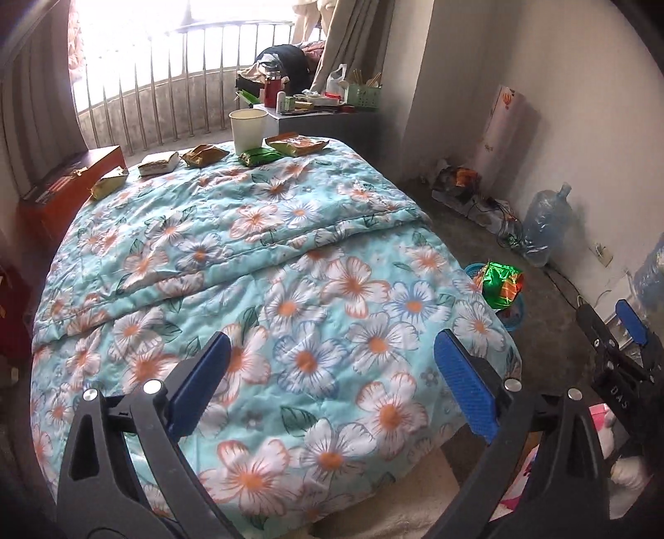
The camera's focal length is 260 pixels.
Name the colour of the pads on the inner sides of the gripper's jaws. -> Blue
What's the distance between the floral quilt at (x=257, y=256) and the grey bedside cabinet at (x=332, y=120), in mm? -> 1049 mm.
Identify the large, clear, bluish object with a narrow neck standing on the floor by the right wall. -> It is a large plastic water bottle.
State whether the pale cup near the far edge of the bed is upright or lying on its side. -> The cup is upright.
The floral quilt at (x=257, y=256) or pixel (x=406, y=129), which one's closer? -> The floral quilt at (x=257, y=256).
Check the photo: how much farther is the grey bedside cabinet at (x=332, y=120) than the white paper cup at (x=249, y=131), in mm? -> 675 mm.
